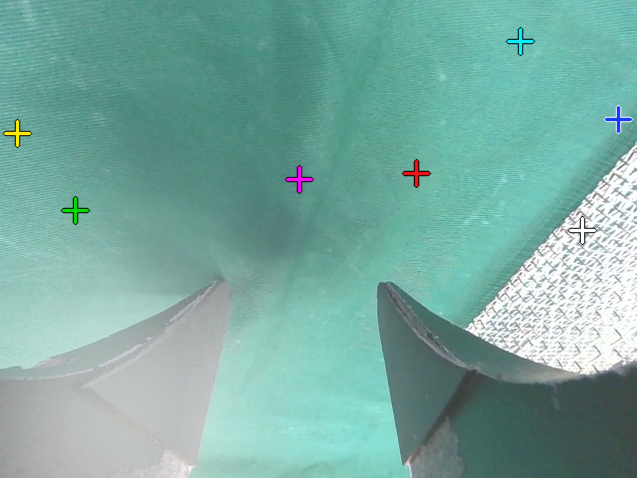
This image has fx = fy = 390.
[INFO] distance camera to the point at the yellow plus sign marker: 9.5cm.
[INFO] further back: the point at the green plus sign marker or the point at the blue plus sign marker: The point at the blue plus sign marker.
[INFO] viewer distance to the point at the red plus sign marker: 13.7cm.
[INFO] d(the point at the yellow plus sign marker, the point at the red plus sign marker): 11.6cm.
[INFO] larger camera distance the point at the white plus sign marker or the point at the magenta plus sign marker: The point at the white plus sign marker.
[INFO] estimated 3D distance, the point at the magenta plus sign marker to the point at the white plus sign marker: 13.8cm.
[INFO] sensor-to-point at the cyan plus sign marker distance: 11.4cm.
